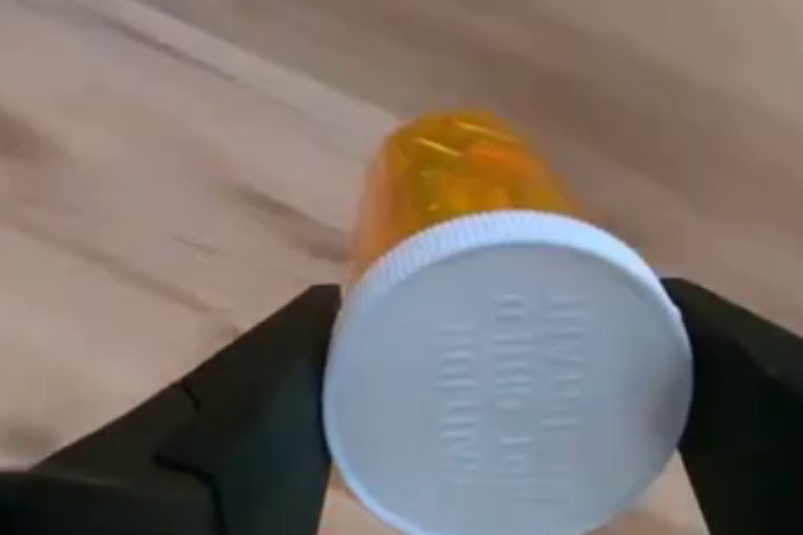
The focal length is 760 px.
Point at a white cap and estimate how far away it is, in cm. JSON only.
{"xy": [505, 395], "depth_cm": 8.8}
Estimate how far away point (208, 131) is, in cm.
27.3
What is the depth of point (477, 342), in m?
0.09
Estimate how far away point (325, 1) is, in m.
0.26
